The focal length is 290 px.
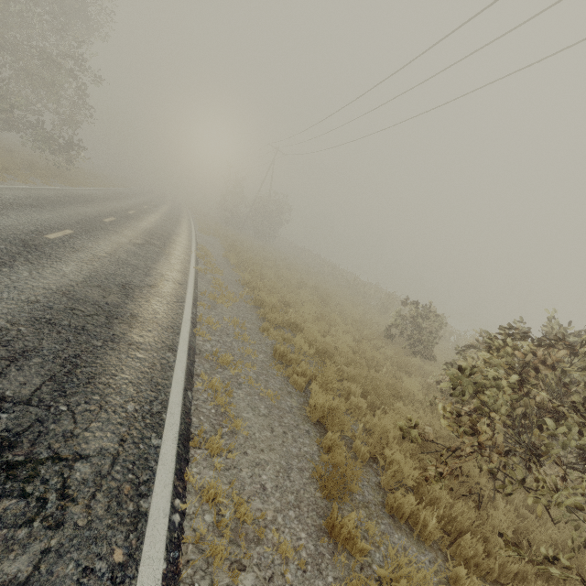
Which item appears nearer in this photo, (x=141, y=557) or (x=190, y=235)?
(x=141, y=557)

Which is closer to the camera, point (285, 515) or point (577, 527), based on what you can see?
point (285, 515)

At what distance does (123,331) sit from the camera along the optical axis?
4.84 metres

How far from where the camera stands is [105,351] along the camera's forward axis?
418 centimetres

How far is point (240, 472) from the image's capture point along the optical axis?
3.42 meters

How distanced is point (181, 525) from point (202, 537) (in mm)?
212

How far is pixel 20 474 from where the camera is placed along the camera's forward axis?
2307mm

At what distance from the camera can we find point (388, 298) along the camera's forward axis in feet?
65.1

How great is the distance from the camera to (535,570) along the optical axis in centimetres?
369

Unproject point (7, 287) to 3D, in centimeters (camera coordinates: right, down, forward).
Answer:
(-449, -9, 461)

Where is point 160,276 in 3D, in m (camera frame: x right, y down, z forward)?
(-3.78, -0.48, 8.37)

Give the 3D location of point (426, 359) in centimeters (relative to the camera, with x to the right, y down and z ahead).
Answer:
(533, 266, 1173)

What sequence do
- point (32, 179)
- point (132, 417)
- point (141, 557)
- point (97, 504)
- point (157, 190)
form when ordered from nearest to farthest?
point (141, 557)
point (97, 504)
point (132, 417)
point (32, 179)
point (157, 190)

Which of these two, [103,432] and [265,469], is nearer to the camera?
[103,432]

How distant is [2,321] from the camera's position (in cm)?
381

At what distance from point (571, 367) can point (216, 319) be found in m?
6.99

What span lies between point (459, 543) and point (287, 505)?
7.32 feet

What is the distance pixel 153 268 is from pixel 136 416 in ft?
20.4

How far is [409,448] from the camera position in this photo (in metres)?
4.65

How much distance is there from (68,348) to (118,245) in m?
6.43

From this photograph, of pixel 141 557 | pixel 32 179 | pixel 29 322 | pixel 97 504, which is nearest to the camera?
pixel 141 557

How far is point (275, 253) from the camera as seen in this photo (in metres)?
28.5
